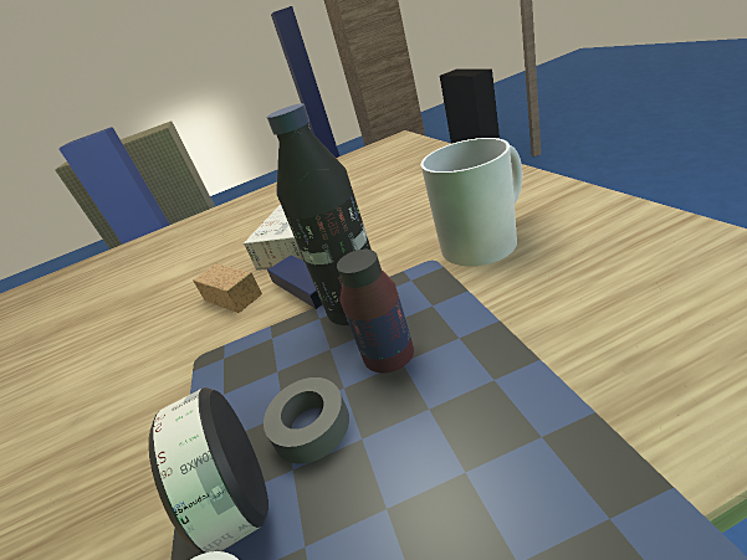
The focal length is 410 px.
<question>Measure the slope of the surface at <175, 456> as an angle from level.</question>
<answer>about 28°</answer>
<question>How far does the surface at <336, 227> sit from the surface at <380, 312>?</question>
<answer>about 3.3 in</answer>
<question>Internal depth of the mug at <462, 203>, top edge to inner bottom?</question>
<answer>about 3.8 in</answer>
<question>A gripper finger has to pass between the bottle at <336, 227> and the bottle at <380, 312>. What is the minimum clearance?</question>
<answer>about 1.1 in</answer>
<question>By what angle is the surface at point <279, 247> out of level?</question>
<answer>about 90°</answer>
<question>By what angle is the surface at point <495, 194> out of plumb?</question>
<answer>about 1°</answer>
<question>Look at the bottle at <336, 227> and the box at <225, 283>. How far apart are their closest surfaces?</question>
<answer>about 4.1 in</answer>
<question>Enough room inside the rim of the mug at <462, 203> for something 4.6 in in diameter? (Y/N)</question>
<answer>N</answer>
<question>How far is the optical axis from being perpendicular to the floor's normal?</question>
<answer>about 33°</answer>
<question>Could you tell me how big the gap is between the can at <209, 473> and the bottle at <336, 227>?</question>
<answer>about 5.1 in</answer>
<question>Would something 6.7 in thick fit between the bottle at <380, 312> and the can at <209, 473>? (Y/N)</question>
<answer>N</answer>
